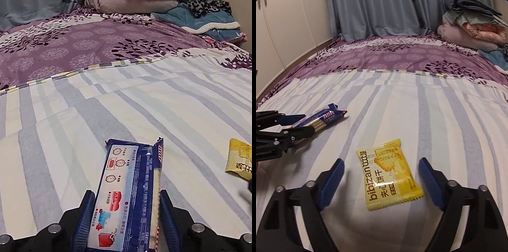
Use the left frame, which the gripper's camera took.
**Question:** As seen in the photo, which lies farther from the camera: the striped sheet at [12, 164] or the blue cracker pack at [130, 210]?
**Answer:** The striped sheet.

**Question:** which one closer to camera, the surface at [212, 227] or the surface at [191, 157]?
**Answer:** The surface at [212, 227].

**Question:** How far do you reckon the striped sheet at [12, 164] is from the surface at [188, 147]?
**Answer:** 19.2 cm.

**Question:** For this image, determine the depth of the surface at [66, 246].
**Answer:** 6.1 cm.

